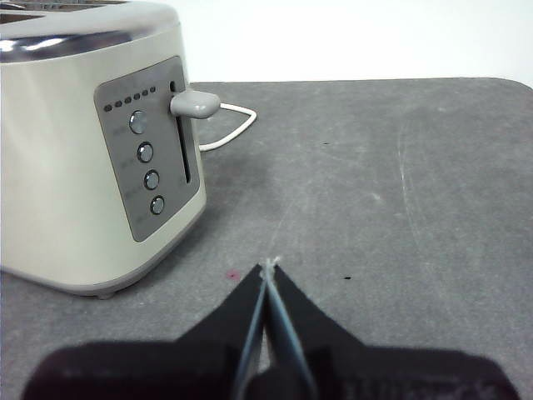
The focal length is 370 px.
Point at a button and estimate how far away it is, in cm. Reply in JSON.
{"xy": [137, 122], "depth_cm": 23.6}
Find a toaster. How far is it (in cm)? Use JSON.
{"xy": [91, 158], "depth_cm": 21.4}
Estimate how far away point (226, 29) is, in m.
0.699
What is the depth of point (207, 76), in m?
0.747
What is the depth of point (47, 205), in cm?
21.8
